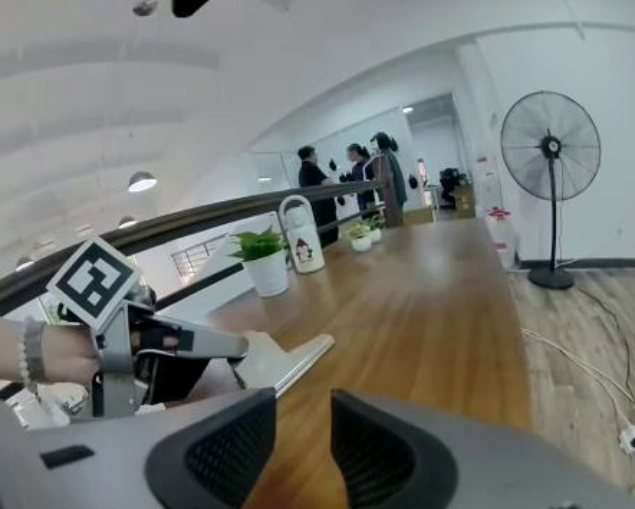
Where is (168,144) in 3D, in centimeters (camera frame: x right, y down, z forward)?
(-310.2, -242.9, 380.8)

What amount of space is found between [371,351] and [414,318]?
0.08 m

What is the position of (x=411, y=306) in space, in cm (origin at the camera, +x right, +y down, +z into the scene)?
(14.1, 7.6, 30.3)

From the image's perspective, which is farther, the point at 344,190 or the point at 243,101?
the point at 243,101

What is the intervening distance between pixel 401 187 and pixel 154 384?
2.67 m

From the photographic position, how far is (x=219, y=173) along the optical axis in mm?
3712

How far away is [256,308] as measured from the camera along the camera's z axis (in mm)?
457

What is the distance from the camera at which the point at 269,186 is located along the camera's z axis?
14.312 feet

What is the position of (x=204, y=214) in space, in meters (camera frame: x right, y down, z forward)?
(-0.364, -0.135, 0.649)

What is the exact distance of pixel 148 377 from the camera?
0.537 feet

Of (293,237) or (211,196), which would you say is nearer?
(293,237)

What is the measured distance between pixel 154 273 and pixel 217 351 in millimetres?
7109

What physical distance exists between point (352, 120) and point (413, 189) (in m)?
1.69

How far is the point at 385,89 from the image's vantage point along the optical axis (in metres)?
3.23

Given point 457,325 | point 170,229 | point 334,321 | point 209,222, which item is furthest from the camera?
point 209,222

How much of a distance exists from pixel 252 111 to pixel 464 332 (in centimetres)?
349.6

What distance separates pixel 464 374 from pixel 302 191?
101.1cm

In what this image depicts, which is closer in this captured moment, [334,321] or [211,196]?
[334,321]

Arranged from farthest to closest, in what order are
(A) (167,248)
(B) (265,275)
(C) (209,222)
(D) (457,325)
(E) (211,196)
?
(A) (167,248) > (E) (211,196) > (C) (209,222) > (B) (265,275) > (D) (457,325)

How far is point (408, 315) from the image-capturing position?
0.28m

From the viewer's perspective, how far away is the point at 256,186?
386.5 cm

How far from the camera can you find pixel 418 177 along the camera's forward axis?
3.59 meters

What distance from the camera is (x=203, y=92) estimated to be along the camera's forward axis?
298.2 cm
